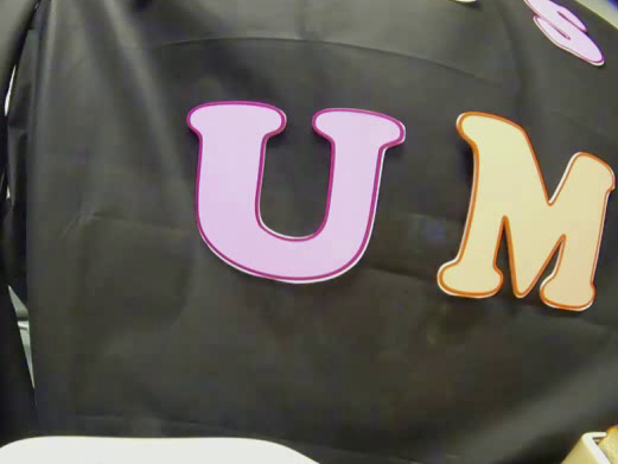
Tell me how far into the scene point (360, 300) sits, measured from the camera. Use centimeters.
roughly 43.4 cm
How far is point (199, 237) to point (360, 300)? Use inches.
roughly 8.2 in
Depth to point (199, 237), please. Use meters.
roughly 0.447 m
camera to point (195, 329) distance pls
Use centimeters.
roughly 43.8 cm
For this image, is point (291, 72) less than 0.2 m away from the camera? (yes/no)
no
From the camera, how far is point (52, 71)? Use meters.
roughly 0.370 m
